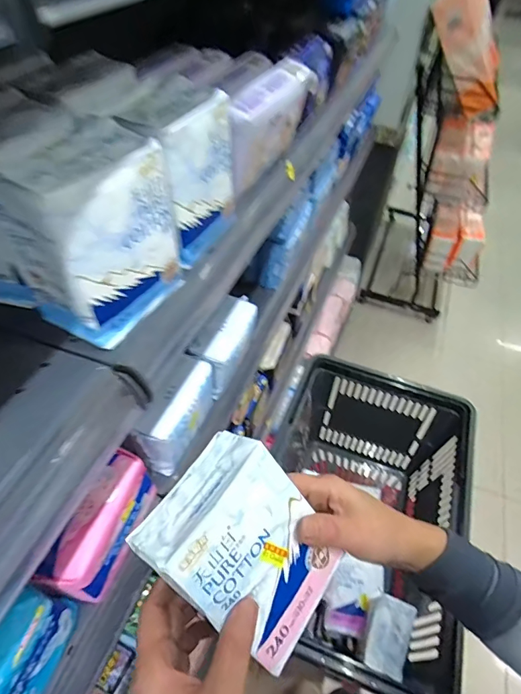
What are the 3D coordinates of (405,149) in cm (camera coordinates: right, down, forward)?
(78.4, -106.9, 220.5)

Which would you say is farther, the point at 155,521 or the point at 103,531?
the point at 103,531

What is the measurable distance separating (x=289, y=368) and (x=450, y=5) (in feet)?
3.637

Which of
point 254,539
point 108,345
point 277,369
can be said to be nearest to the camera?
point 254,539

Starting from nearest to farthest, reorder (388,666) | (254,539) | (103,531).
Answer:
(254,539)
(103,531)
(388,666)

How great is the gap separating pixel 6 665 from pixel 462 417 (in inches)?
27.07

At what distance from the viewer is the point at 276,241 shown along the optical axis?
2.146ft

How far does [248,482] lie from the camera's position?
0.265 metres

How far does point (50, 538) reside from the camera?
27.2 centimetres

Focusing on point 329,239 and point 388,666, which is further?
point 329,239

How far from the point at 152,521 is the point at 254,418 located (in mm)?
596

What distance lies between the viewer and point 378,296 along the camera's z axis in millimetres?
1810

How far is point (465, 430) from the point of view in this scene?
71.2 centimetres

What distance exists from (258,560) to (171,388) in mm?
252

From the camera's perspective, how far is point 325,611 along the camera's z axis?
685mm

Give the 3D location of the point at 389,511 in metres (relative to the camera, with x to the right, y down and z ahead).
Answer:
(0.102, 0.130, 0.326)

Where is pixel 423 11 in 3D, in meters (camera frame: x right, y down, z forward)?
(0.479, -0.983, 1.186)

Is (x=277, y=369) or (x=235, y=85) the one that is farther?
(x=277, y=369)

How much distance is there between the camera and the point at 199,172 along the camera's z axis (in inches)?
13.61

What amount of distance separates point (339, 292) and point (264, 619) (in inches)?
48.36

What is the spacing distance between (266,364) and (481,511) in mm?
952

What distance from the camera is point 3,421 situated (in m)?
0.280

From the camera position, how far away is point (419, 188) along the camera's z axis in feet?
5.083
